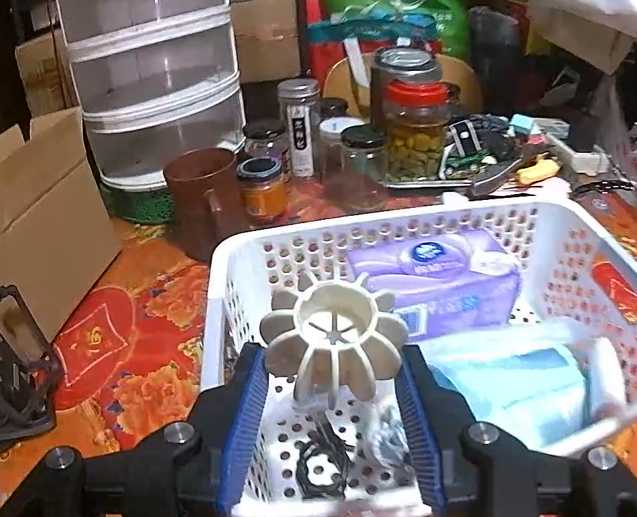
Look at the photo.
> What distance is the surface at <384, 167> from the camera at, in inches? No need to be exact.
20
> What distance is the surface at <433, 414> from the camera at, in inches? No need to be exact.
3
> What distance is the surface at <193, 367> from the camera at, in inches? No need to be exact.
14
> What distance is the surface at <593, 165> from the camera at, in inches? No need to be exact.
23
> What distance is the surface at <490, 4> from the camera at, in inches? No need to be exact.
37
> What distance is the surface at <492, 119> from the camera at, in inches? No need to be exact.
25
